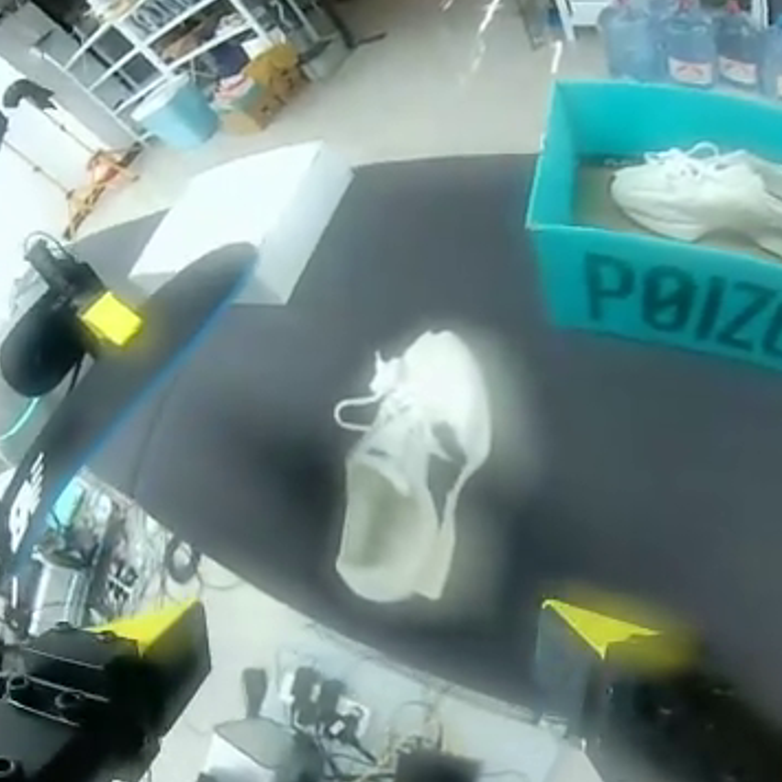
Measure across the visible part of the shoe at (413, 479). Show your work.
True span ≈ 25.4 cm
Edge pixels: (411, 346), (415, 594)
Apparent span = √((415 - 411)² + (594 - 346)²) = 248 px
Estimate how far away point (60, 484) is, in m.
0.205
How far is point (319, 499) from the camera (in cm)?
54.7
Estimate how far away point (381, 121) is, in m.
2.066
